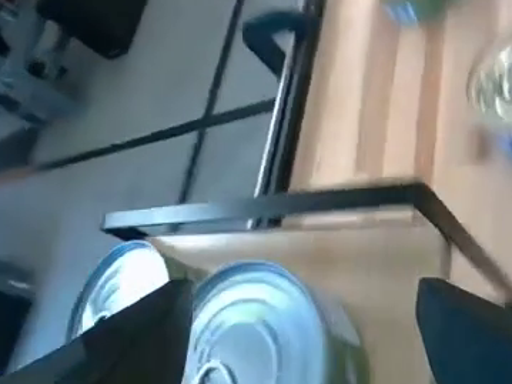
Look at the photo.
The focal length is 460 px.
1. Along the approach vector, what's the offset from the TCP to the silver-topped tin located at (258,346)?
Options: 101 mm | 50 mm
50 mm
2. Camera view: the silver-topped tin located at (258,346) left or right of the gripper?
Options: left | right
left
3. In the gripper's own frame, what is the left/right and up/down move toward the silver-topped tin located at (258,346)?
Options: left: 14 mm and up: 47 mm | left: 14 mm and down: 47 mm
left: 14 mm and down: 47 mm
